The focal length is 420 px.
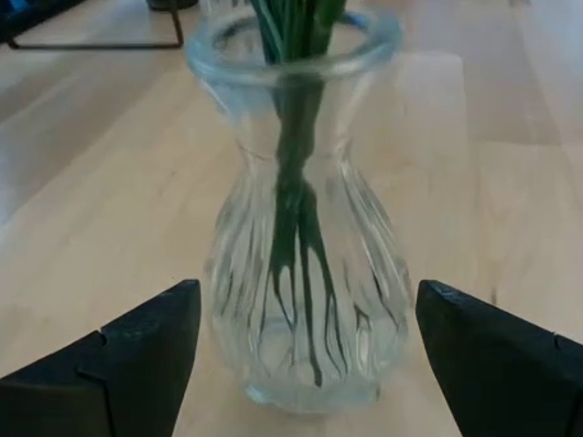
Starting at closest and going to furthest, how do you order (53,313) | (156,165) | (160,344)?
(160,344), (53,313), (156,165)

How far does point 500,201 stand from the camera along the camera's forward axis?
0.212 metres

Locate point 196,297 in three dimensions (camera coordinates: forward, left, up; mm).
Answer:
(99, 23, -19)

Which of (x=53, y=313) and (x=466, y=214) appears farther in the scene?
(x=466, y=214)

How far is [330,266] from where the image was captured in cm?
11.5

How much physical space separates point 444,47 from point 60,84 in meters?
0.335

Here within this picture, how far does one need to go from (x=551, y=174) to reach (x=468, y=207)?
5.5 centimetres

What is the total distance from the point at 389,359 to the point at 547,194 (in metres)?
0.135

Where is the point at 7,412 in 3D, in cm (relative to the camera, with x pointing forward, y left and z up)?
(3.7, 2.8, -1.9)

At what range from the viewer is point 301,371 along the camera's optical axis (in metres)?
0.125

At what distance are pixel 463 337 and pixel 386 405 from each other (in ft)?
0.217

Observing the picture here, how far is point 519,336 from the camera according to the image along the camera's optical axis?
74 mm

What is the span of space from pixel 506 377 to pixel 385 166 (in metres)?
0.176

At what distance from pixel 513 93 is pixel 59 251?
0.991 ft

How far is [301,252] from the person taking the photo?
113 millimetres

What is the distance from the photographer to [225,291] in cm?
12.5

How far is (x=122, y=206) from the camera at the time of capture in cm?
22.3

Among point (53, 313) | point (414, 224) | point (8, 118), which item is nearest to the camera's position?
point (53, 313)

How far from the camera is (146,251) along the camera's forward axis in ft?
0.645

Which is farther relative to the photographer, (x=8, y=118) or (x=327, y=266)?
(x=8, y=118)

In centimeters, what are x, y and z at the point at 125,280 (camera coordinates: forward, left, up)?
(18.3, 7.6, -2.8)

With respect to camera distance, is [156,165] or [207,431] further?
[156,165]

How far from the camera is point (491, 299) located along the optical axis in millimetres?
169
